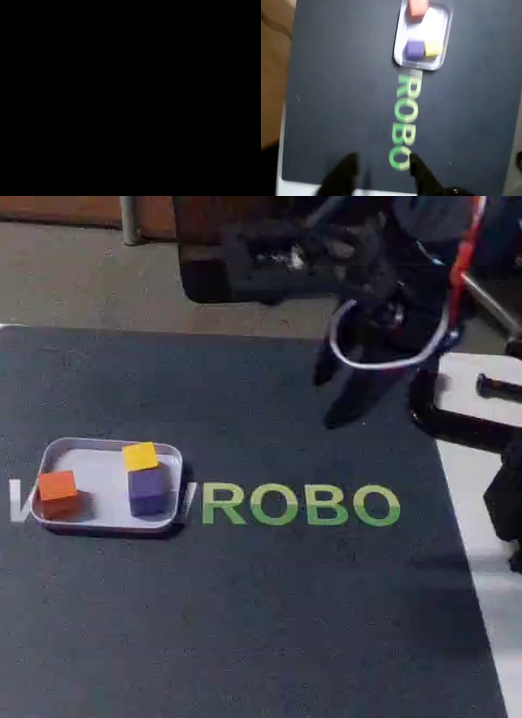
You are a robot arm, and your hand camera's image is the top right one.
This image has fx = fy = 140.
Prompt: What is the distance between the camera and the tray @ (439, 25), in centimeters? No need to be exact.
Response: It's about 29 centimeters away.

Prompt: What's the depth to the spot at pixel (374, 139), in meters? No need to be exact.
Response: The camera is 0.29 meters from the spot at pixel (374, 139).

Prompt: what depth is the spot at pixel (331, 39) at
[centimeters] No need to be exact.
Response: It's about 27 centimeters away.

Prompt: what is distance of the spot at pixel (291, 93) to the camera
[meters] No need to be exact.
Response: 0.27 meters or so.

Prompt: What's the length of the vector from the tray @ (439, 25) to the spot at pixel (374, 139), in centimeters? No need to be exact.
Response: They're about 26 centimeters apart.

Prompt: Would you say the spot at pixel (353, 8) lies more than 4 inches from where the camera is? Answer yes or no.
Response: Yes

